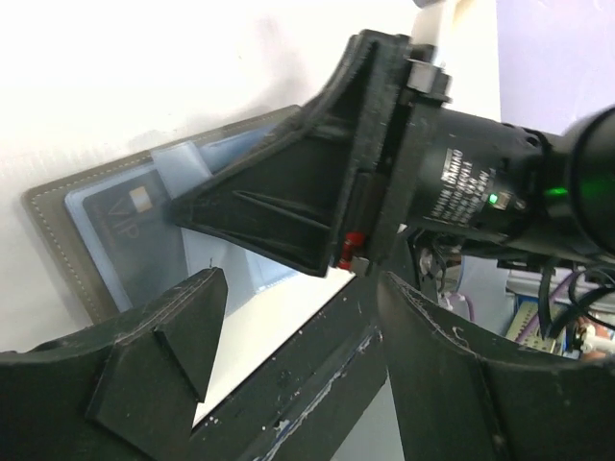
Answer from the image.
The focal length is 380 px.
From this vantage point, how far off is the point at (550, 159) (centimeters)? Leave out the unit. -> 15.4
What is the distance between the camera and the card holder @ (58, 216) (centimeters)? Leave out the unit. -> 16.0
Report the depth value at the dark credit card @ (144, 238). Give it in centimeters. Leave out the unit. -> 18.6
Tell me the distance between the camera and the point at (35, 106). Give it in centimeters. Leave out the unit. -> 15.1
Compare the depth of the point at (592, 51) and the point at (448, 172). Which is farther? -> point at (592, 51)
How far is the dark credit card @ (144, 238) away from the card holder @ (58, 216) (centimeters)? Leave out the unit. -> 3.8
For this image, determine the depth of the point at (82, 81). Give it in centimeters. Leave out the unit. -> 16.2
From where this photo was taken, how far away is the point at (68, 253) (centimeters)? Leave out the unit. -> 16.4
